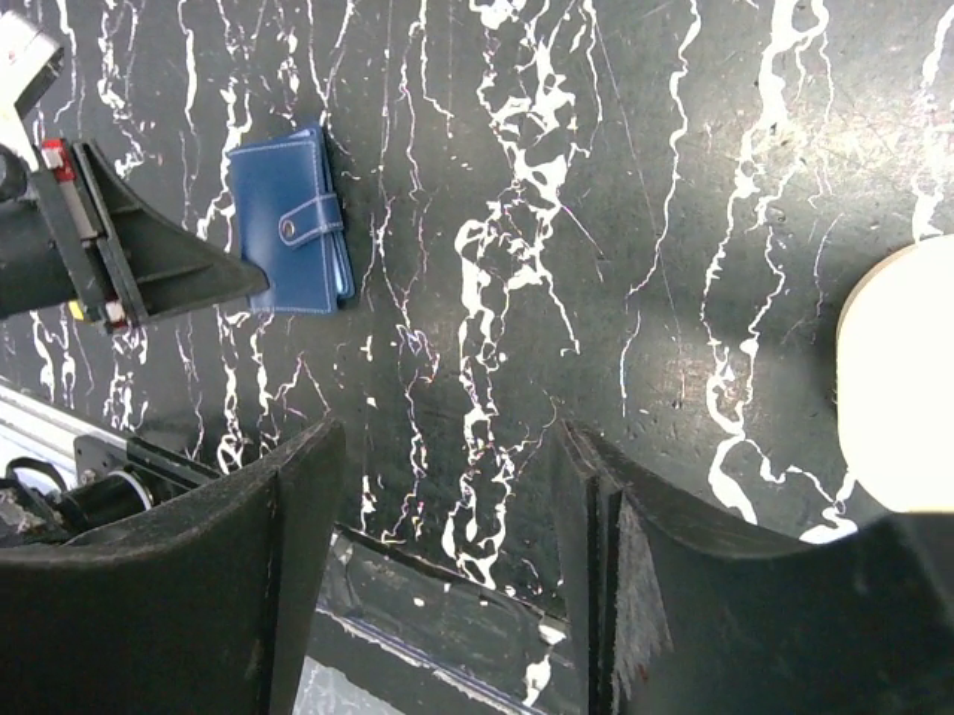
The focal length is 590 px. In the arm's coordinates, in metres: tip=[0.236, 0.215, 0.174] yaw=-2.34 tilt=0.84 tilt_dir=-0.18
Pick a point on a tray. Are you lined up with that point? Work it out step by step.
Tray: at (895, 388)
Spot straight below the gripper: (624, 339)
Offset right in the image ≈ 0.109 m
Offset up in the image ≈ -0.006 m
Image right, in the arm's axes = (cos(yaw), sin(yaw)) = (cos(-2.34), sin(-2.34)) = (-0.696, -0.718)
Image up, in the arm's axes = (-sin(yaw), cos(yaw)) = (0.718, -0.696)
Move = offset right × image right + offset up × image up = 0.109 × (-0.696, -0.718) + (-0.006) × (0.718, -0.696) = (-0.080, -0.074) m
New position = tip + move = (0.236, 0.215) + (-0.080, -0.074) = (0.156, 0.141) m
Distance to move = √((-0.080)² + (-0.074)²) = 0.109 m
Lined up (within 0.02 m)? 0.109 ≥ 0.02, so no
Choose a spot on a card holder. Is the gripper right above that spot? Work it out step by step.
Card holder: at (291, 224)
Spot straight below the gripper: (624, 339)
Offset right in the image ≈ -0.196 m
Offset up in the image ≈ 0.053 m
Image right, in the arm's axes = (cos(yaw), sin(yaw)) = (cos(-2.34), sin(-2.34)) = (-0.696, -0.718)
Image up, in the arm's axes = (-sin(yaw), cos(yaw)) = (0.718, -0.696)
Move = offset right × image right + offset up × image up = -0.196 × (-0.696, -0.718) + 0.053 × (0.718, -0.696) = (0.174, 0.104) m
New position = tip + move = (0.236, 0.215) + (0.174, 0.104) = (0.410, 0.319) m
Distance to move = √(0.174² + 0.104²) = 0.203 m
Lined up (within 0.02 m)? 0.203 ≥ 0.02, so no
